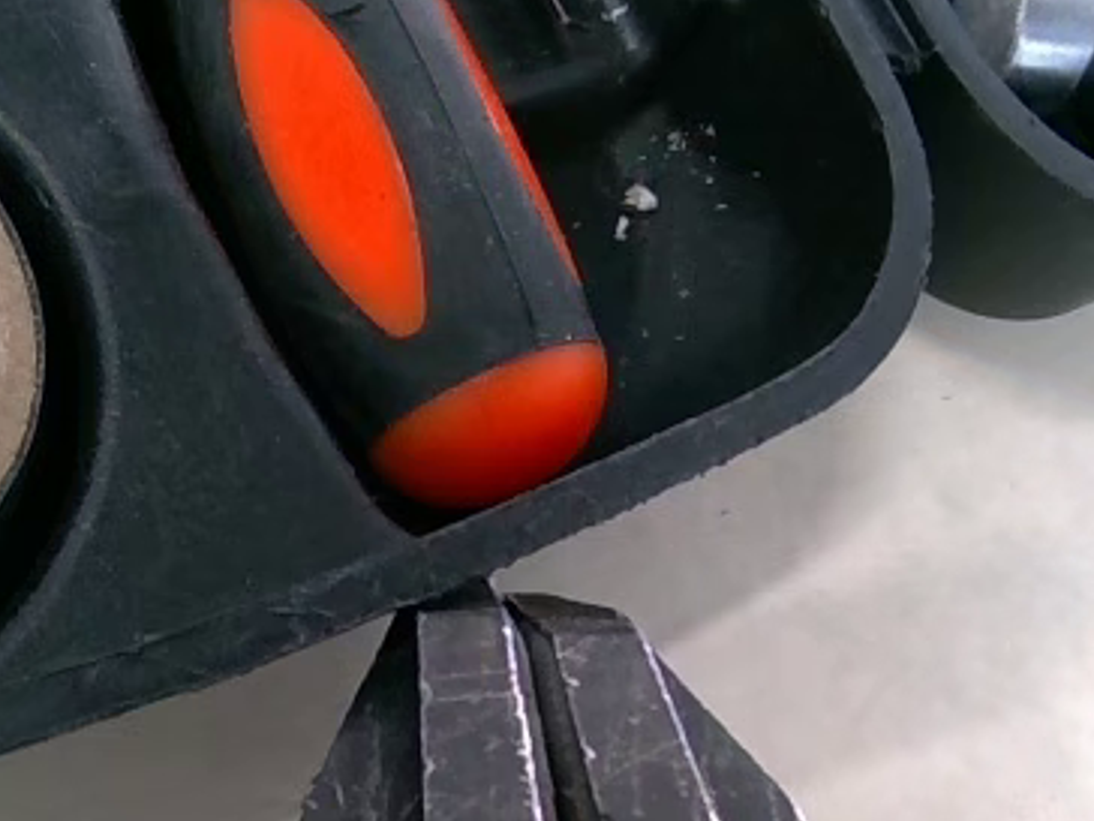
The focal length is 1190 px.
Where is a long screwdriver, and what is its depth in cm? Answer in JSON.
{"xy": [404, 248], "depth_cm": 10.2}
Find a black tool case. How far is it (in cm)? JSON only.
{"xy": [764, 67], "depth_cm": 12.3}
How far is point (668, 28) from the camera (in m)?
0.125
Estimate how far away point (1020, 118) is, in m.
0.129
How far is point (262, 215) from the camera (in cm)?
10.3
